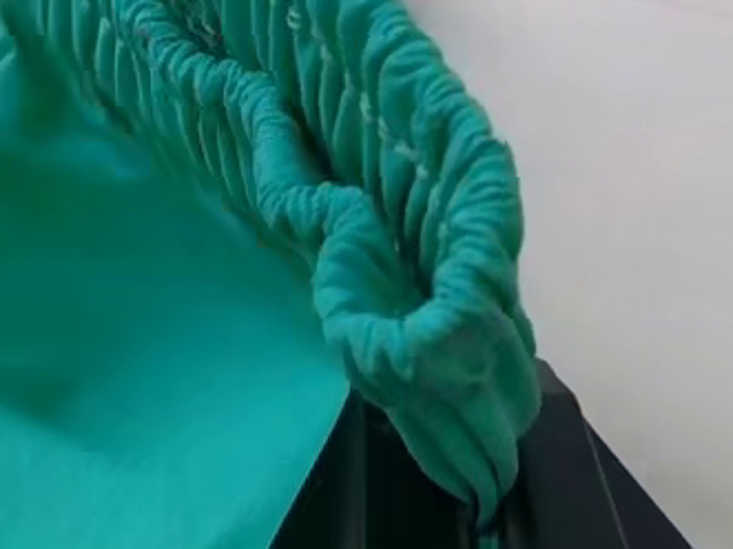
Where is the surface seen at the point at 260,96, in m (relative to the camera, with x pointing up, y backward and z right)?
(0.016, -0.077, -0.009)

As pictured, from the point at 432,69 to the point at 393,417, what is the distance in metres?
0.026

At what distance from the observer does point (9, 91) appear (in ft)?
0.369

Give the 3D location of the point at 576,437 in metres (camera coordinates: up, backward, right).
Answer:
(-0.013, -0.069, 0.017)

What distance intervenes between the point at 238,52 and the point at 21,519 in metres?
0.096

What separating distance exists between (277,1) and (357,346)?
0.032 metres

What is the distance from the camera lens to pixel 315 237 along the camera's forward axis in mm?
67

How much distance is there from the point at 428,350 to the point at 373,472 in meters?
0.011

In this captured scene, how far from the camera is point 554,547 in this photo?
2.41 inches

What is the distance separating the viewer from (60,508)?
13.8 cm

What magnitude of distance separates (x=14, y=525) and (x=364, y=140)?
105 millimetres

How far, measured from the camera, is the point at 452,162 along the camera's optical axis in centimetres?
6.4

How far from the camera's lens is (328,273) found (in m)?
0.064

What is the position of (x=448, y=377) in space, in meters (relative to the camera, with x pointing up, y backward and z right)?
(-0.007, -0.061, 0.006)

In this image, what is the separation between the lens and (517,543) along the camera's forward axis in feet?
0.205

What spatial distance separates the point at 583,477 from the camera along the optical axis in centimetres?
6.6

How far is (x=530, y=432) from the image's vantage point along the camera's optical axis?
68 mm
